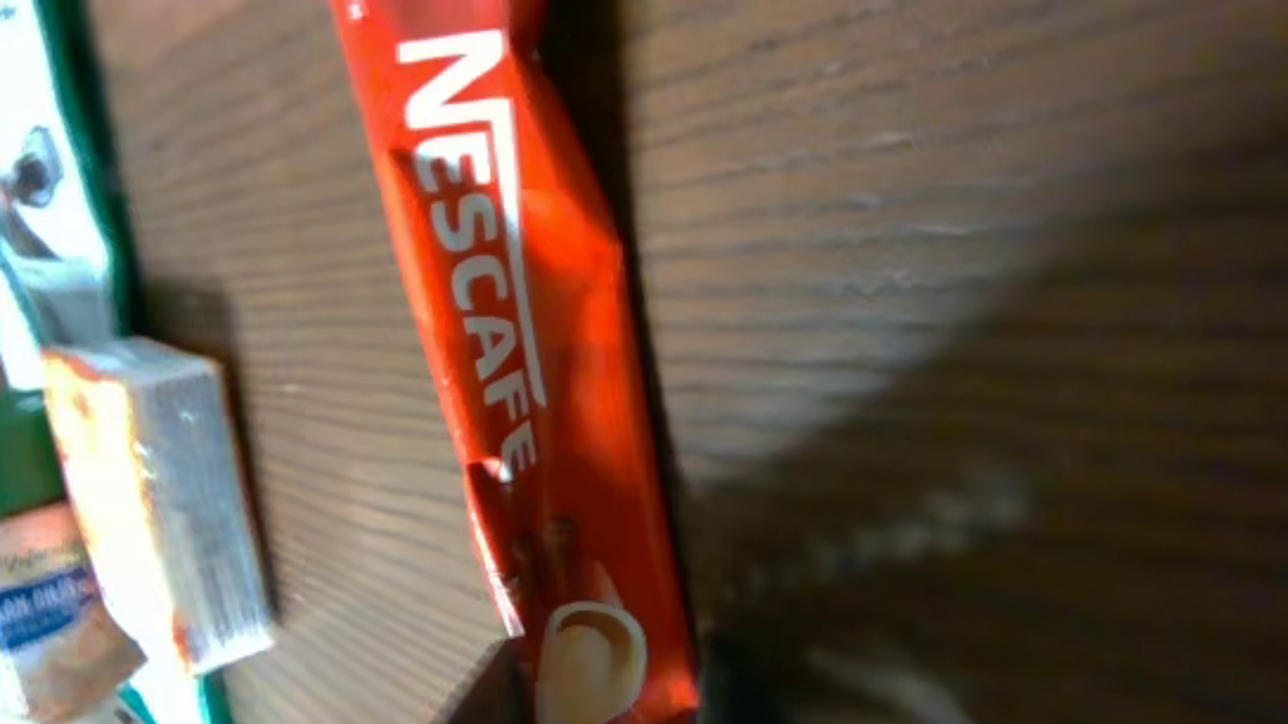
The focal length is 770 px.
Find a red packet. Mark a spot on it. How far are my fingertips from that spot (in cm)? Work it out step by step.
Where the fingertips would meet: pixel (599, 703), depth ≈ 9.5 cm
Red packet: pixel (505, 240), depth ≈ 8.7 cm
Forward = object depth - fingertip depth = 8.7 - 9.5 = -0.8 cm
Right of the fingertips ≈ -1.1 cm
Down from the fingertips ≈ -5.6 cm
Total distance = √(forward² + right² + down²) = √((-0.8)² + (-1.1)² + (-5.6)²) = 5.8 cm
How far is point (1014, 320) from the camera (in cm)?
6.4
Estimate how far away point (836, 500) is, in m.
0.08
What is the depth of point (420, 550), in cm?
13.9
